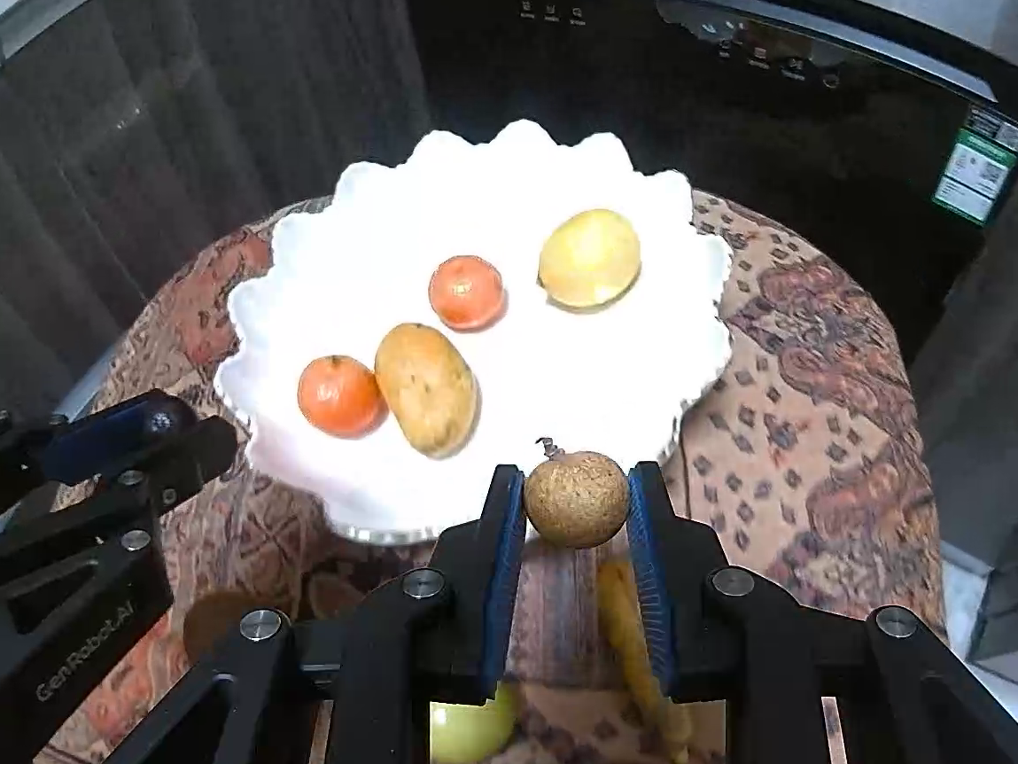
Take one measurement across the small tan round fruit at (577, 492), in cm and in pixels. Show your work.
Physical size ≈ 2.1 cm
Edges: (564, 546), (588, 451)
Size in the image = √((588 − 564)² + (546 − 451)²) = 98 px
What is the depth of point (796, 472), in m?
0.266
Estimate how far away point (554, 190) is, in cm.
36.0
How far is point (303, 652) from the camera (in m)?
0.061
